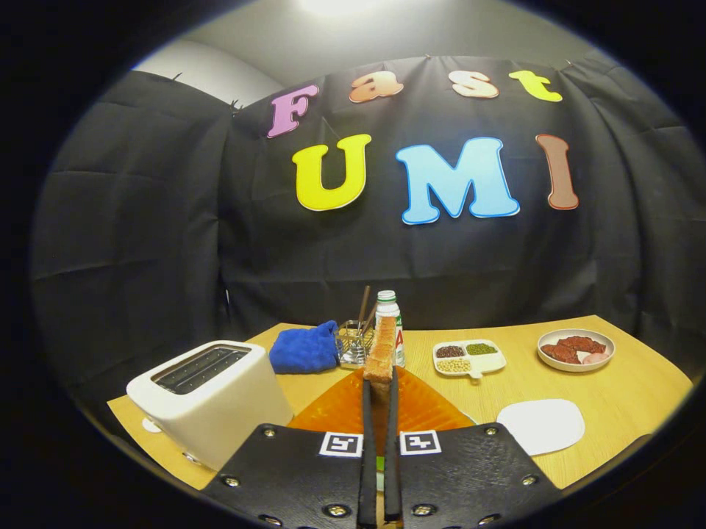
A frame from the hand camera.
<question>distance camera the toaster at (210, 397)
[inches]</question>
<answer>7.2 in</answer>
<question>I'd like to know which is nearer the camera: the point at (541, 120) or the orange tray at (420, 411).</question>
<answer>the orange tray at (420, 411)</answer>
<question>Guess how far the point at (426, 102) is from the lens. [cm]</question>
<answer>66.4 cm</answer>
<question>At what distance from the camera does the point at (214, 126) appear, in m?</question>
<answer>0.906 m</answer>
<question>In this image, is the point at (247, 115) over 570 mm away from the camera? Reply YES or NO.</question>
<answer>YES</answer>
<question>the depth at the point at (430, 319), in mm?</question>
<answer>717 mm</answer>
